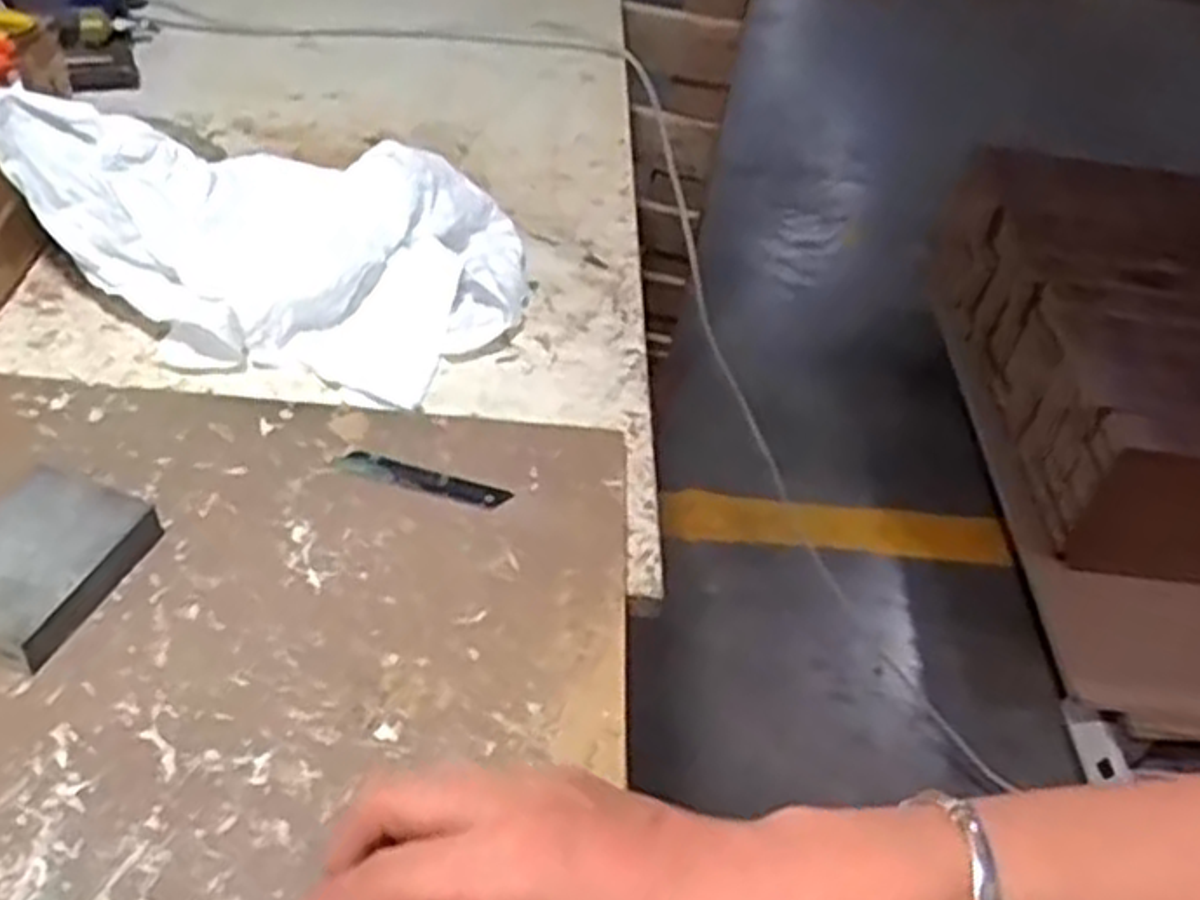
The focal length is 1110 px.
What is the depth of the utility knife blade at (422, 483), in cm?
63.0
